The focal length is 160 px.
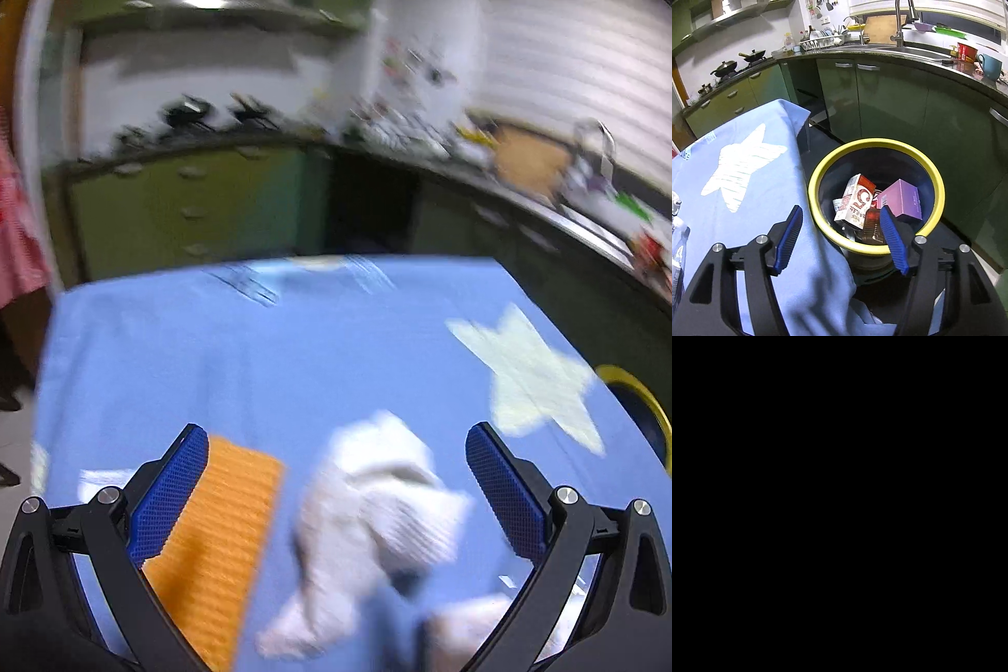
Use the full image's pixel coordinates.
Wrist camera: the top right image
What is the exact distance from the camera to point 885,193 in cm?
32.1

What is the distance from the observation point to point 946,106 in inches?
17.31

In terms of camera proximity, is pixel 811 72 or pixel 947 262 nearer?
pixel 947 262

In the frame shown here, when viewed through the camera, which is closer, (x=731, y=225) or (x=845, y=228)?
(x=731, y=225)

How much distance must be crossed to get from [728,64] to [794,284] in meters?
2.124

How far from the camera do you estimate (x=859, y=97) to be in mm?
809

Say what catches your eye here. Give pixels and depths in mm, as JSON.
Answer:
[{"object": "yellow-rimmed bin", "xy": [876, 145], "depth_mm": 327}]

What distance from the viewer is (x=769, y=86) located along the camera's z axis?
1532mm

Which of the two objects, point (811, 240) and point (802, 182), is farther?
point (802, 182)

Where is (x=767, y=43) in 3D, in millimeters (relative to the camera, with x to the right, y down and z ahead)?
(-1010, -1737, 1535)

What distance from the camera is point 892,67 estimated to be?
1.727 feet

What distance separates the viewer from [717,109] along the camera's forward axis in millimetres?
1274

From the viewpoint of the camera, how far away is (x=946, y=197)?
667 mm

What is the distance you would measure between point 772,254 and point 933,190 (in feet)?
0.877

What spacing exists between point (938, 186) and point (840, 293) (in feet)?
0.714

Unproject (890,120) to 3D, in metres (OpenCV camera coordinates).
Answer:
(0.245, -0.234, 0.729)

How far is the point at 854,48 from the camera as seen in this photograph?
0.707 meters

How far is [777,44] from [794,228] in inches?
99.42
